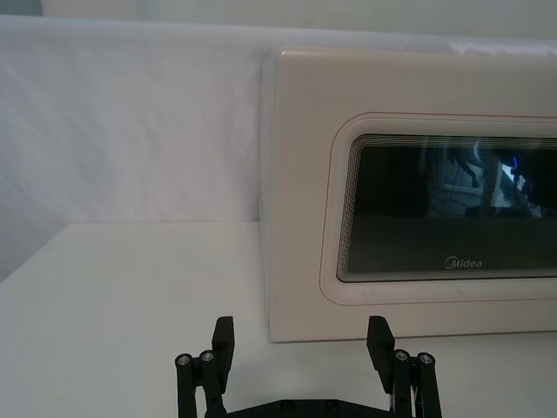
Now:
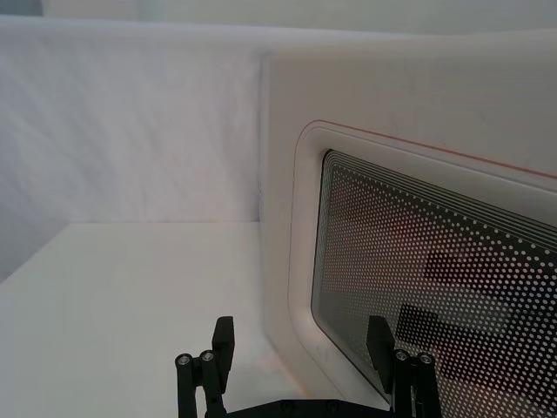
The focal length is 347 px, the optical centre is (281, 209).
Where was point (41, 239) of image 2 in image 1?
[40, 239]
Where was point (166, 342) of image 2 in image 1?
[166, 342]
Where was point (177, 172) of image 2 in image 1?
[177, 172]
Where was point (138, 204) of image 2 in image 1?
[138, 204]
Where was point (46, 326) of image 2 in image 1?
[46, 326]
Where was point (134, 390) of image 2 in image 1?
[134, 390]
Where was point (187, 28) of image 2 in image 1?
[187, 28]
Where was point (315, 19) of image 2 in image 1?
[315, 19]
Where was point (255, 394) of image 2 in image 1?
[255, 394]
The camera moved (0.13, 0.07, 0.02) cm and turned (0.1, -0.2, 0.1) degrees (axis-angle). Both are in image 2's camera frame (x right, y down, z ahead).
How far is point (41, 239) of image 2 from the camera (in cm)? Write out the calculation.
In image 1: (40, 239)
Lens distortion: small
Without the rotation = (40, 239) rotated by (-0.1, 0.2, -0.1) degrees = (42, 240)
Parallax in x = 42 − 41 = 1 px, too small to triangulate
Depth ≈ 54.2 cm
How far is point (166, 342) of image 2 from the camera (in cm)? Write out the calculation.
In image 1: (166, 342)
Lens distortion: small
Without the rotation = (166, 342) rotated by (-0.1, 0.2, -0.1) degrees = (167, 343)
Parallax in x = 167 − 166 = 1 px, too small to triangulate
Depth ≈ 33.1 cm
